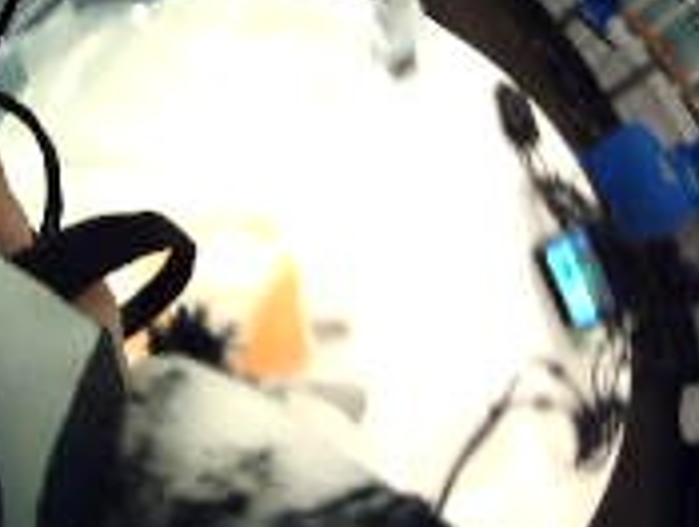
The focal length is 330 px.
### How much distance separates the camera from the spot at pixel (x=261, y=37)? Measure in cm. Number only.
40.2

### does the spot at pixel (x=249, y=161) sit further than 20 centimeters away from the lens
yep

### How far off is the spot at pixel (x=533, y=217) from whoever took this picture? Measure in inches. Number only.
14.4

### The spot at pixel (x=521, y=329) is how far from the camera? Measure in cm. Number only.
31.1

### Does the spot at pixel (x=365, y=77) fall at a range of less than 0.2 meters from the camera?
nope

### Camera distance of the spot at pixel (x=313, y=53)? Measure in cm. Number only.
40.7

